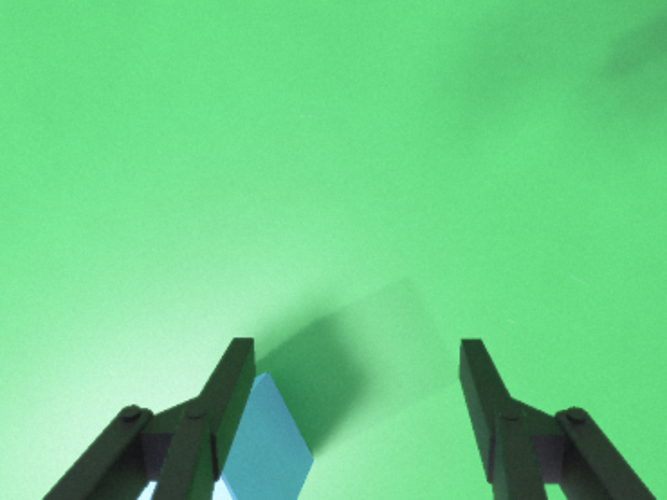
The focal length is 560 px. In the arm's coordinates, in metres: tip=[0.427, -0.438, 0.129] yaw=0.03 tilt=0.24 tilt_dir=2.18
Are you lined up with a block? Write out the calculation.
Block: pixel (247, 490)
Going straight down, the gripper lands at: (394, 274)
Error right in the image ≈ -0.054 m
Error up in the image ≈ -0.078 m
Image right, in the arm's axes = (cos(yaw), sin(yaw)) = (cos(0.03), sin(0.03)) = (1.000, 0.030)
Image up, in the arm's axes = (-sin(yaw), cos(yaw)) = (-0.030, 1.000)
Move = error right * image right + error up * image up = -0.054 * (1.000, 0.030) + (-0.078) * (-0.030, 1.000) = (-0.052, -0.080) m
New position = tip + move = (0.427, -0.438) + (-0.052, -0.080) = (0.375, -0.518) m
Distance to move = sqrt((-0.052)^2 + (-0.080)^2) = 0.095 m
Lined up (within 0.02 m)? 0.095 >= 0.02, so no
